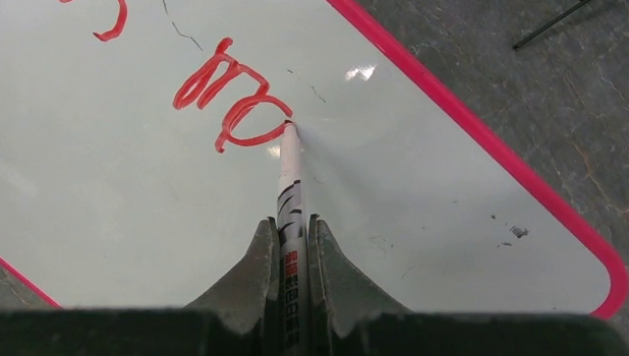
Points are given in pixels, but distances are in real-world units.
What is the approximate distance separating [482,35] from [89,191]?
1.120 feet

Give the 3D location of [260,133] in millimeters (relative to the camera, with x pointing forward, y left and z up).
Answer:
(191, 24, 19)

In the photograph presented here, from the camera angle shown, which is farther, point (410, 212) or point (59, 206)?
point (59, 206)

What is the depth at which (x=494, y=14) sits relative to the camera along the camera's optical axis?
39.5 centimetres

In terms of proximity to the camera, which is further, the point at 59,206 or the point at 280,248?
the point at 59,206

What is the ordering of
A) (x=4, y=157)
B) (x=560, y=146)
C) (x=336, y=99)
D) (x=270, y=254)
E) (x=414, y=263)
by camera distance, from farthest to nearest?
(x=560, y=146), (x=4, y=157), (x=414, y=263), (x=336, y=99), (x=270, y=254)

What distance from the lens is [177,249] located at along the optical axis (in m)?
0.241

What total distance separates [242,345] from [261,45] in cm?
14.7

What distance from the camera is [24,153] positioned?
0.243 m

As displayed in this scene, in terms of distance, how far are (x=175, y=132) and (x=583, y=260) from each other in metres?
0.181

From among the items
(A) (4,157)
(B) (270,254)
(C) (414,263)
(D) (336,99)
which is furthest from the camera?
(A) (4,157)

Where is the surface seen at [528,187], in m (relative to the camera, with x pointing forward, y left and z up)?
(0.166, -0.080, -0.004)

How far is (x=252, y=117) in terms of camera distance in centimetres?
18.9

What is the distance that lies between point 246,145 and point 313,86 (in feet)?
0.141

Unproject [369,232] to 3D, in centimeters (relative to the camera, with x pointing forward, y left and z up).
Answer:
(19.6, -2.5, -2.4)

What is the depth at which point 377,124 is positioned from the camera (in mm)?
173

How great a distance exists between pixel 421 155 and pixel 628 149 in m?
0.344

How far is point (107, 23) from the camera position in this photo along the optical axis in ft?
0.616

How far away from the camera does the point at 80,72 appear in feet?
0.671

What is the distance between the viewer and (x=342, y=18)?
15.9cm

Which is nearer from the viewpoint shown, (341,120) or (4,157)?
(341,120)

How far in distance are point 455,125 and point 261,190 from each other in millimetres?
91

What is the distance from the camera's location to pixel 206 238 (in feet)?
0.754
